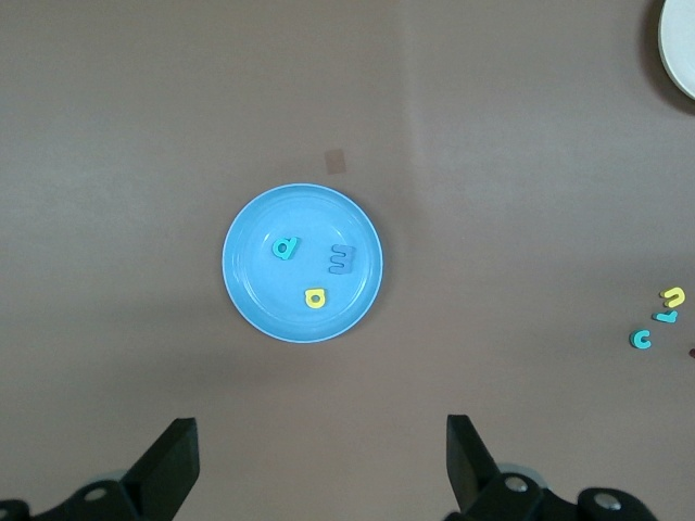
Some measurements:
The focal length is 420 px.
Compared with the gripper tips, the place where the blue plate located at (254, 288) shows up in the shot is higher.
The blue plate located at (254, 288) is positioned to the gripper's left.
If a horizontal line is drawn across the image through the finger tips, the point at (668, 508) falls below it.
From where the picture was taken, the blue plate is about 538 millimetres away.
